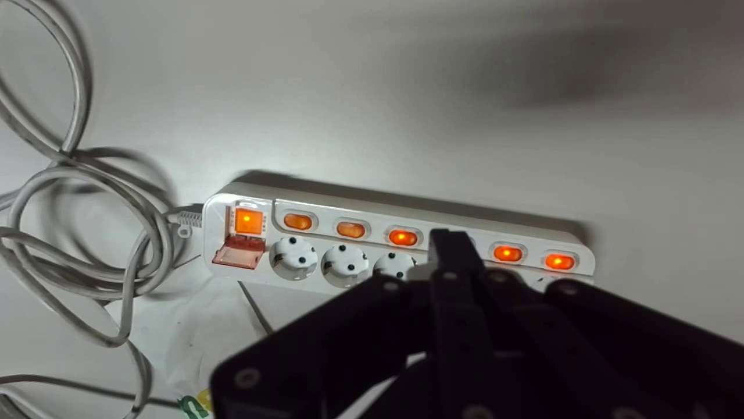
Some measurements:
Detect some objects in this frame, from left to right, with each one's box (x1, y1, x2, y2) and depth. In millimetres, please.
1. gray power cable: [0, 0, 201, 419], 372 mm
2. clear plastic bag: [130, 278, 266, 419], 405 mm
3. white power strip: [203, 183, 595, 296], 340 mm

